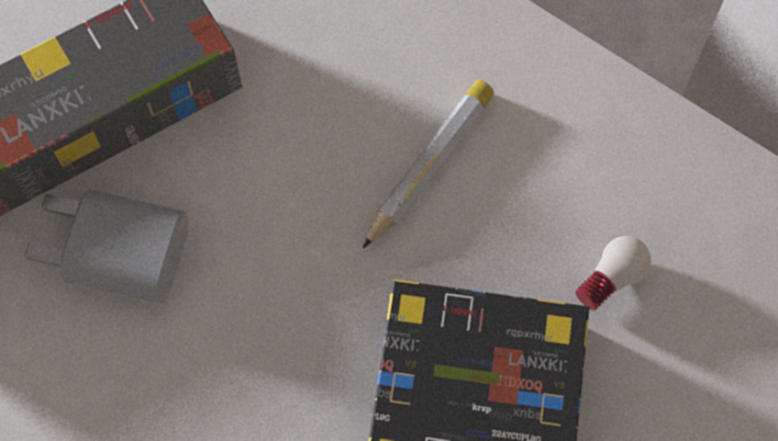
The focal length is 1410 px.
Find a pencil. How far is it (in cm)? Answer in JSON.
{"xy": [430, 159], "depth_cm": 59.3}
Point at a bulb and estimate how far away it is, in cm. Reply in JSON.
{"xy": [616, 270], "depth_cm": 56.7}
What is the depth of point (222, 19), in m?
0.627
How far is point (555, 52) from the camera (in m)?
0.621
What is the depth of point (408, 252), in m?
0.588
